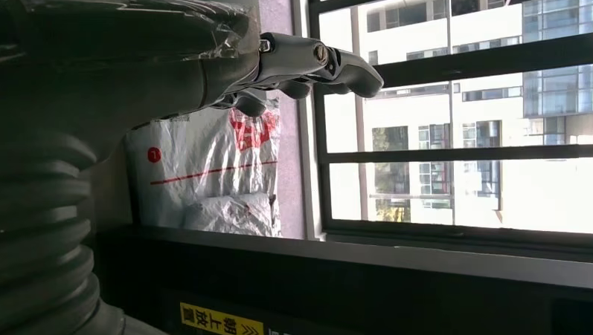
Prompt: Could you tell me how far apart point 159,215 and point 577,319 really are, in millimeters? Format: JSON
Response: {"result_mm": 409}

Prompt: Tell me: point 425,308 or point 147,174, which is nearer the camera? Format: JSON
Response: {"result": "point 425,308"}

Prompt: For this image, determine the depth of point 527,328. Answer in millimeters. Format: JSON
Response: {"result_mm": 187}

